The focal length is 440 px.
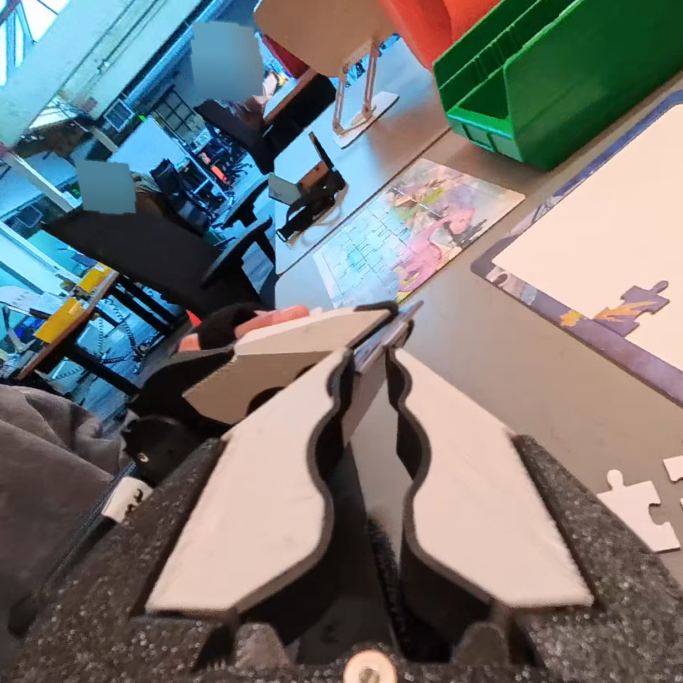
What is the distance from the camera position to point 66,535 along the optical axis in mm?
283

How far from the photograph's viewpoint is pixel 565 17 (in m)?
0.354

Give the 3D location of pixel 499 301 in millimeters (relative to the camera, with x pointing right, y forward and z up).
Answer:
(125, 343, 30)

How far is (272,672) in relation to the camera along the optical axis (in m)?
0.048

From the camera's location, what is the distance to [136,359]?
445.3 cm

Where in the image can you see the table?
(505, 411)

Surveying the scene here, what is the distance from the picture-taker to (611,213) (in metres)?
0.324

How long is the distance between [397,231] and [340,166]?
0.508 metres

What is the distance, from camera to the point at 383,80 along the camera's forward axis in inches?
51.94

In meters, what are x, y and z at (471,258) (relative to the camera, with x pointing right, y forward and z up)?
(0.123, 0.414, 0.074)

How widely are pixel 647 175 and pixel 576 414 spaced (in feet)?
0.693

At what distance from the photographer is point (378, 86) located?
1.301 metres

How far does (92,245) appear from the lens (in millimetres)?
1184
